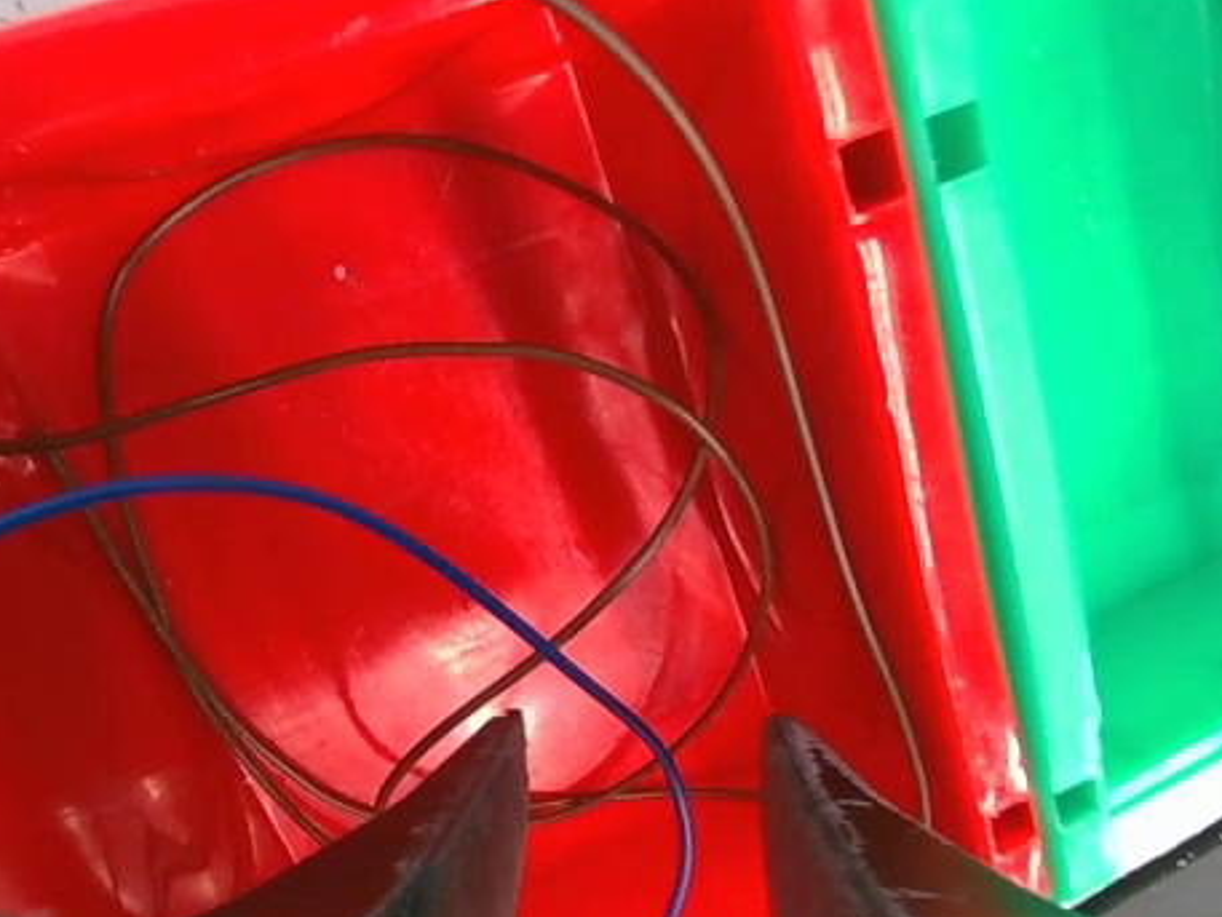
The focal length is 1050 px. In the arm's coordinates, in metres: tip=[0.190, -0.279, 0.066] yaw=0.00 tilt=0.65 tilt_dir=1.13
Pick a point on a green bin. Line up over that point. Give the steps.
Green bin: pixel (1209, 183)
Where the gripper would land: (565, 645)
Gap right in the image ~ 0.136 m
Gap up in the image ~ 0.082 m
Image right, in the arm's axes = (cos(yaw), sin(yaw)) = (cos(0.00), sin(0.00)) = (1.000, 0.000)
Image up, in the arm's axes = (-sin(yaw), cos(yaw)) = (0.000, 1.000)
Move = gap right * image right + gap up * image up = 0.136 * (1.000, 0.000) + 0.082 * (0.000, 1.000) = (0.136, 0.082) m
Goal = tip + move = (0.190, -0.279) + (0.136, 0.082) = (0.326, -0.197) m
Distance to move = sqrt(0.136**2 + 0.082**2) = 0.159 m
Already lined up (within 0.02 m)? 0.159 >= 0.02, so no
